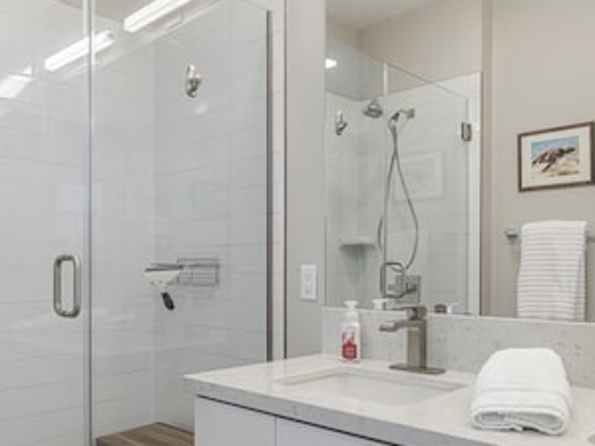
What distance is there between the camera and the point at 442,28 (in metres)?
1.60

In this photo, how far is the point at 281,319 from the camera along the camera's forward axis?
1975 millimetres

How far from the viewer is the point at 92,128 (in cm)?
204

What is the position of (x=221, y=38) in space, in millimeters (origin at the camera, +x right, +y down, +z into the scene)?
(-275, -669, 2200)

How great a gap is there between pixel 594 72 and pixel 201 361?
5.13 ft

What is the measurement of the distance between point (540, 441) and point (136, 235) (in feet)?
5.26

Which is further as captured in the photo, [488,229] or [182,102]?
[182,102]

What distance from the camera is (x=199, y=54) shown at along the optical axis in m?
2.22

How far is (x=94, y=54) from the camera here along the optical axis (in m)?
2.05

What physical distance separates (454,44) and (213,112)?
0.97m

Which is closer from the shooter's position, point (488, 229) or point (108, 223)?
point (488, 229)

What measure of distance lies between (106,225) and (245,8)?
918 mm

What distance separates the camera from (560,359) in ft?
4.10

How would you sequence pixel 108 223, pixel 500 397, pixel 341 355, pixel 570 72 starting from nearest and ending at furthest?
pixel 500 397 < pixel 570 72 < pixel 341 355 < pixel 108 223

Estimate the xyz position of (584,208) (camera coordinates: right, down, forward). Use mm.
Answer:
(650, -31, 1316)

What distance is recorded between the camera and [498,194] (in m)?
1.45

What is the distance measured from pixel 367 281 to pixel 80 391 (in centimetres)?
107

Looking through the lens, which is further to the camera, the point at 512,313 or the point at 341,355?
the point at 341,355

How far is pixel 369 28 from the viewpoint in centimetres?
177

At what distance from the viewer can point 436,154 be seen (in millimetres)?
1607

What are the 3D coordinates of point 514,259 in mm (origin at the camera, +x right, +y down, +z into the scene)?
(530, 93, 1411)

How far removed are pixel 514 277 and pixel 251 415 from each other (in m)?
0.71

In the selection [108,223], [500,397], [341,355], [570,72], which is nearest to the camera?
[500,397]
